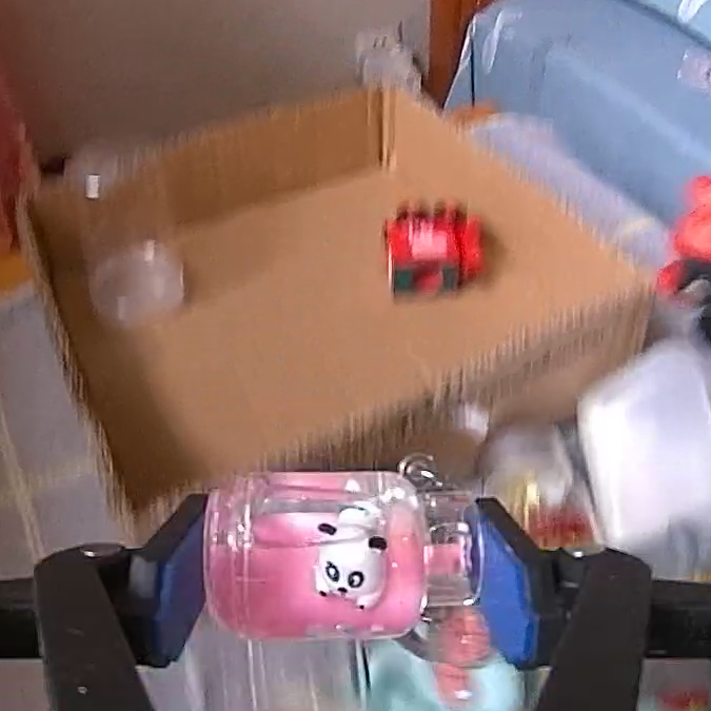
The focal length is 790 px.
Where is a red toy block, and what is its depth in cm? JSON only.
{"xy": [434, 253], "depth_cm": 40.0}
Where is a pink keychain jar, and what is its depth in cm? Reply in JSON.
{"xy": [323, 569], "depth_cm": 12.2}
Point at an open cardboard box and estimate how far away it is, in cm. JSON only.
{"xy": [355, 348], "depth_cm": 39.4}
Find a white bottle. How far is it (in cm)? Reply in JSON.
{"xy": [660, 453], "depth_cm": 29.9}
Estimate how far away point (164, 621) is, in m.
0.105
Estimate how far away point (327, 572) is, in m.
0.122
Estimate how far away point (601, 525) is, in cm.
31.1
